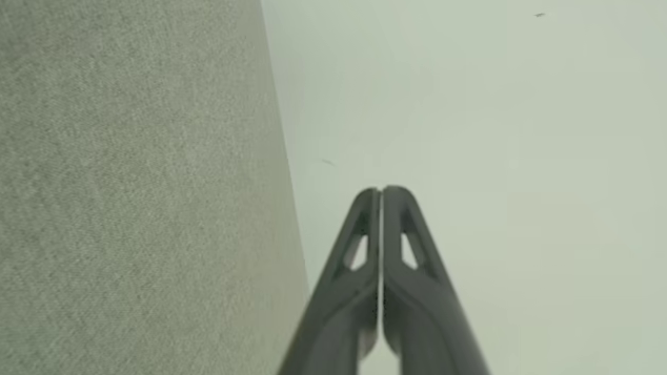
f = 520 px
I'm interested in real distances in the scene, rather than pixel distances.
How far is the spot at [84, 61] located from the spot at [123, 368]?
13.2 cm.

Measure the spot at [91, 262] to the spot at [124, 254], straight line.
2.1 cm.

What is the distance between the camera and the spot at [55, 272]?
19.1 cm.

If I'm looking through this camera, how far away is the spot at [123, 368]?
22.9 cm.

